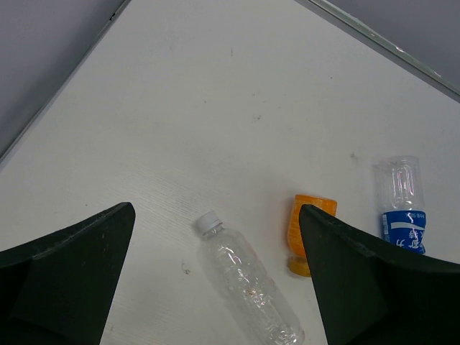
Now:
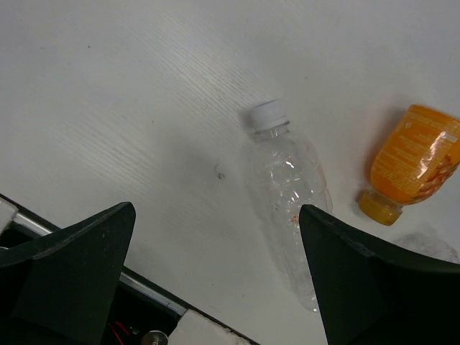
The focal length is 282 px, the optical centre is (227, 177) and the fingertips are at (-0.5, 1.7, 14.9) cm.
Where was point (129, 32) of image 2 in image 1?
[110, 192]
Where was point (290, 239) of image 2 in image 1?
[249, 309]
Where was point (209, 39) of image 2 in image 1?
[162, 184]
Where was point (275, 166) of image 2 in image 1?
[222, 255]
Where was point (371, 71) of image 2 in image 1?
[266, 180]
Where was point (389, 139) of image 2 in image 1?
[291, 219]
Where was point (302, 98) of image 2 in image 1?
[226, 206]
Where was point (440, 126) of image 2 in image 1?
[311, 204]
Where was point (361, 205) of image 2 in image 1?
[290, 268]
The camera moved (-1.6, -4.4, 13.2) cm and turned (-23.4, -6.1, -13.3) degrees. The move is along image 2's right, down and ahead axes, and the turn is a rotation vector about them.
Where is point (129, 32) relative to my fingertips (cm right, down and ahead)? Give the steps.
In image 1: (110, 192)
Lens distortion: small, but the shift is too small to rely on once the turn is undone
Estimated depth ≈ 24.5 cm
Right of the camera = (x - centre x) · depth / focal length = (129 - 227) · 24.5 / 282 = -8.5 cm
Down from the camera = (y - centre y) · depth / focal length = (32 - 177) · 24.5 / 282 = -12.6 cm
Offset = (right, down, depth) - fingertips = (-8.5, -12.6, 24.5) - (-0.5, 1.7, 14.9) = (-8.0, -14.3, 9.6) cm
Between the fingers? no
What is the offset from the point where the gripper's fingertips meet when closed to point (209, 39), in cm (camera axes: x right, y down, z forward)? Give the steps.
In image 1: (162, 184)
Lens distortion: small, but the shift is too small to rely on once the turn is undone
Estimated depth ≈ 25.4 cm
Right of the camera = (x - centre x) · depth / focal length = (209 - 227) · 25.4 / 282 = -1.6 cm
Down from the camera = (y - centre y) · depth / focal length = (39 - 177) · 25.4 / 282 = -12.4 cm
Offset = (right, down, depth) - fingertips = (-1.6, -12.4, 25.4) - (-0.5, 1.7, 14.9) = (-1.1, -14.1, 10.5) cm
Between the fingers? no
